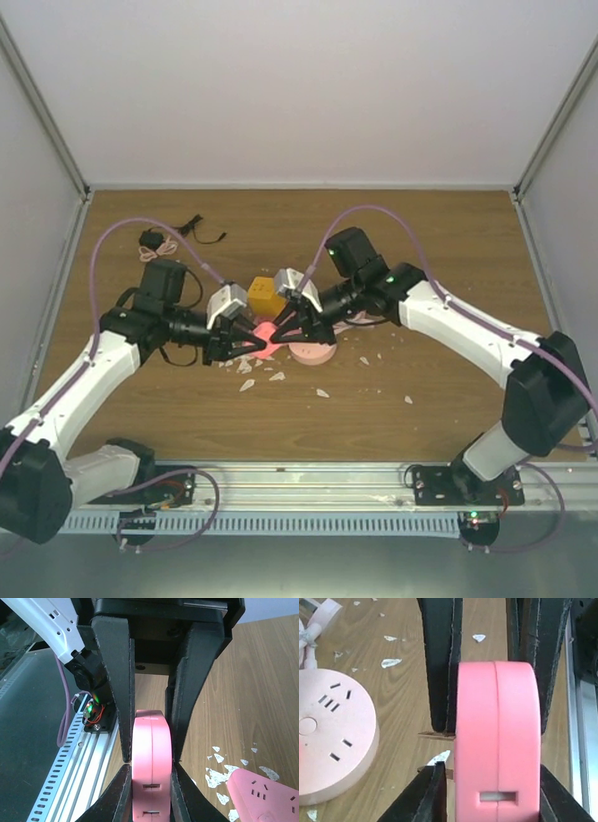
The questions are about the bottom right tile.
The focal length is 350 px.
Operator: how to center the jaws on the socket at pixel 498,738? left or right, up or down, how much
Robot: 0.3 centimeters right, then 2.7 centimeters up
